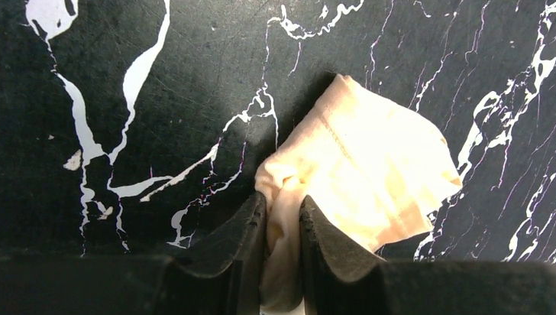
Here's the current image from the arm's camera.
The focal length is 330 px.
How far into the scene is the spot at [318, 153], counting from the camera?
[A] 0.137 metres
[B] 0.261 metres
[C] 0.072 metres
A
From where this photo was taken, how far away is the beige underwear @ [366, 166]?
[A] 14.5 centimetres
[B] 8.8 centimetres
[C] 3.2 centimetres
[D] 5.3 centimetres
A
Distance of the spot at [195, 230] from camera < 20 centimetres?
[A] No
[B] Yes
B
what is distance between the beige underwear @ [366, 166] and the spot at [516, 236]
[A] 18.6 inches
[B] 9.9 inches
B
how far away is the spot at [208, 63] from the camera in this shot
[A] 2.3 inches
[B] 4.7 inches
B
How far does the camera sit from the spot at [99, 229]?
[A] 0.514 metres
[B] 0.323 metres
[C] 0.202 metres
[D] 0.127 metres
D
